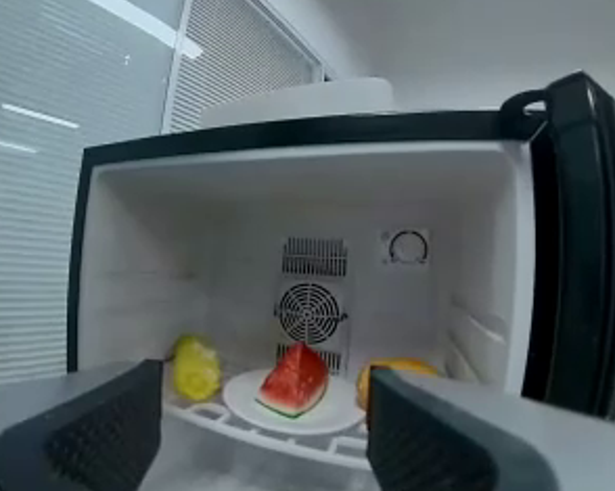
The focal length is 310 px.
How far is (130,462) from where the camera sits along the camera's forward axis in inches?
2.71

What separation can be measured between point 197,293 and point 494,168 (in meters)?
0.412

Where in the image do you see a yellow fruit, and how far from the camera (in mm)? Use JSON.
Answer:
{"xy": [197, 368], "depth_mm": 301}

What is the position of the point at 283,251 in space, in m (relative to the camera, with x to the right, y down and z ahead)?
(-0.033, 0.009, 0.440)

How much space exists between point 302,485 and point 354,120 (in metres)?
0.466

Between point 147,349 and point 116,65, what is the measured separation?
89.1cm

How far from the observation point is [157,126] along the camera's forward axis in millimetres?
937

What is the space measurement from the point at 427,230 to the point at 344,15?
2.556m

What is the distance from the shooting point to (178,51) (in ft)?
3.157

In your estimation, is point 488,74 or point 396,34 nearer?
point 488,74

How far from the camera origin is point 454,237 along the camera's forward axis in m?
0.361

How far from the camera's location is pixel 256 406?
0.302 m

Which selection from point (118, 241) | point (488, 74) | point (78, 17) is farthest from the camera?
point (488, 74)

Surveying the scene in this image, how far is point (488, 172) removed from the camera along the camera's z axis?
19.7cm

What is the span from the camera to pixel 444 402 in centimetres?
6.8

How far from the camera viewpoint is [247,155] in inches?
8.93

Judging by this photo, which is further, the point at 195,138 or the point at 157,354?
the point at 157,354

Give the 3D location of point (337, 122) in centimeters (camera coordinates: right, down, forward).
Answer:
(2.2, -8.5, 20.8)
